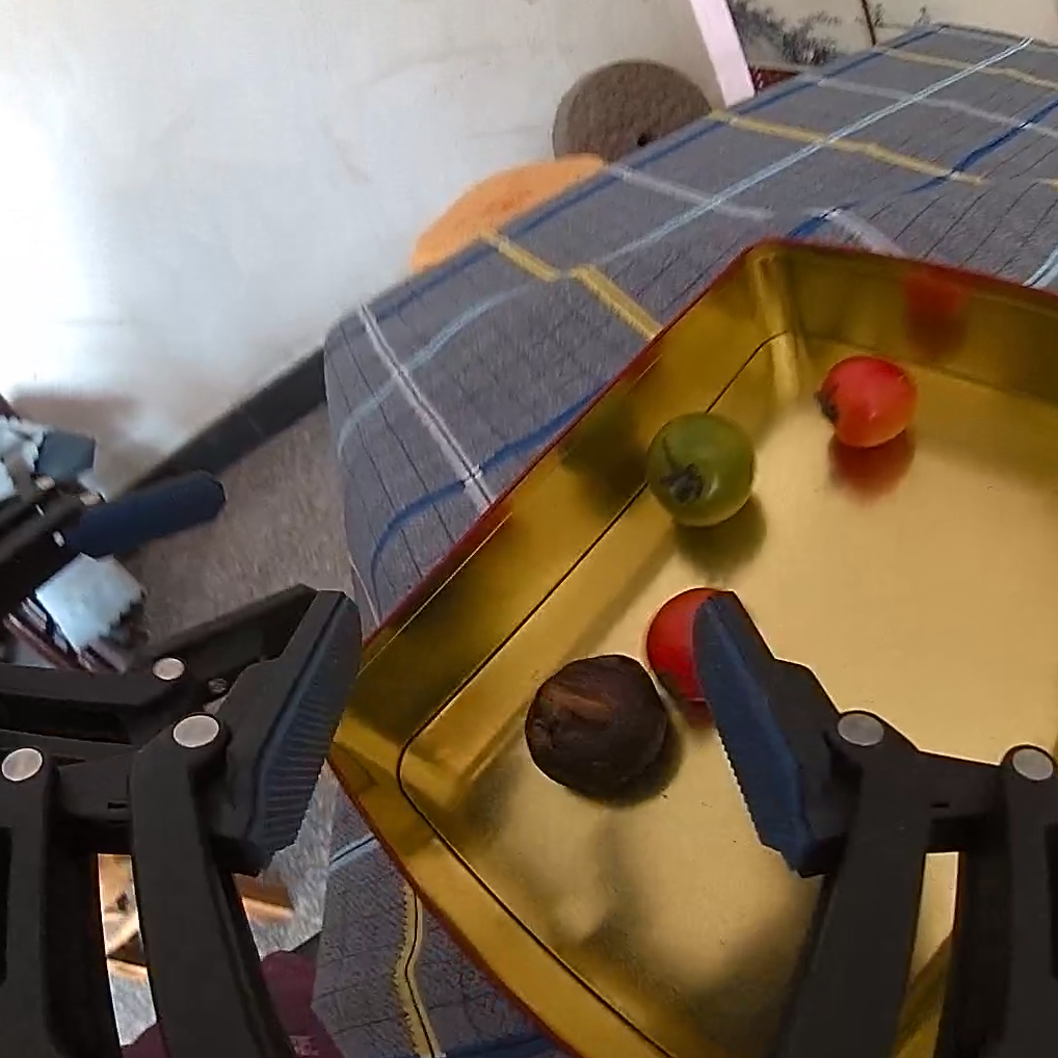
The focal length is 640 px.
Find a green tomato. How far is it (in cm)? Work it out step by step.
Pixel: (701, 468)
Opposite edges: (700, 413), (700, 528)
Size in the image = 528 - 413 = 115 px
Actual size ~ 3.6 cm
Depth = focal length * actual size / size in the image = 640 * 3.6 / 115 = 20.0 cm
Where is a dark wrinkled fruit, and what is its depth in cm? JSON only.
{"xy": [598, 725], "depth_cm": 14.9}
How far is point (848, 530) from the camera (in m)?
0.184
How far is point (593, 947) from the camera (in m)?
0.128
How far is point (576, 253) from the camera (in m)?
0.386
